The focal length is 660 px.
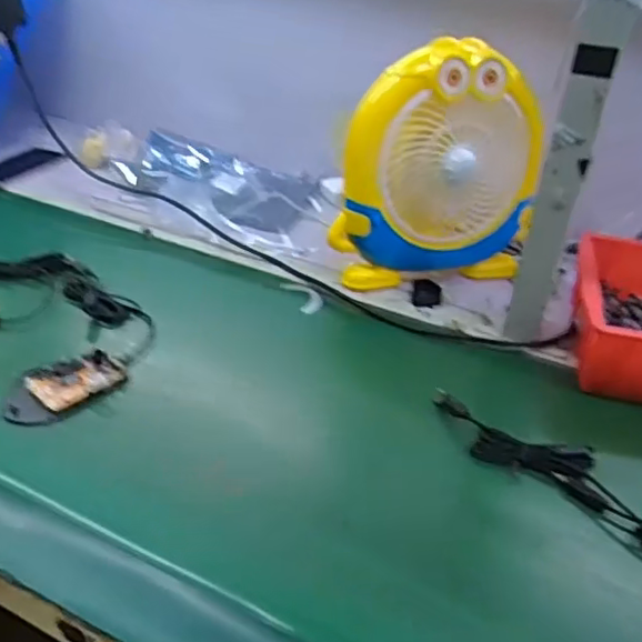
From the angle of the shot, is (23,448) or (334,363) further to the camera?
(334,363)

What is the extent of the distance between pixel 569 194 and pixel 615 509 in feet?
0.926

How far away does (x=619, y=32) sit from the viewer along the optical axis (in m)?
0.534

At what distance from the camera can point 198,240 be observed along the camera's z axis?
2.780 feet

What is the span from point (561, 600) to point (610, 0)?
483 mm

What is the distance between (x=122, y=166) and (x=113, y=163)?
15mm

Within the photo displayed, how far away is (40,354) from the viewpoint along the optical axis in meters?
0.641

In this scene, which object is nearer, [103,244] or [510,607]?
[510,607]

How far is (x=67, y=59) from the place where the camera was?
1.122m

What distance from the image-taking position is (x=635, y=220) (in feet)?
2.571

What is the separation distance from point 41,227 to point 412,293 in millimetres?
471

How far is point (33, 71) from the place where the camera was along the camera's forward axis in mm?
1117

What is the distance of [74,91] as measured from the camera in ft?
3.757

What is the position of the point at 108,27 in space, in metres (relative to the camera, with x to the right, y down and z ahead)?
(-0.353, -0.488, 1.094)

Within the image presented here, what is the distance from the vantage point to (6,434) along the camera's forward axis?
1.840ft

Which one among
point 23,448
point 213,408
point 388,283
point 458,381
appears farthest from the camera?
point 388,283

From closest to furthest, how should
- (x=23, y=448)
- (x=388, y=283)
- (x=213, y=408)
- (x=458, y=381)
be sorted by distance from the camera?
(x=23, y=448) → (x=213, y=408) → (x=458, y=381) → (x=388, y=283)

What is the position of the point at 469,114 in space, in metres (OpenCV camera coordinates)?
(0.167, -0.232, 0.742)

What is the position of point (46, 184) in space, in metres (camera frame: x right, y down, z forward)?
(-0.404, -0.200, 0.969)

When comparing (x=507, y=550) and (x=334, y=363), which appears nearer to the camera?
(x=507, y=550)

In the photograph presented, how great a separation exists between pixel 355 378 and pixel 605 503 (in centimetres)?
27.4

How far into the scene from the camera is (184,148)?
103.7cm

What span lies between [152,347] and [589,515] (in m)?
0.431
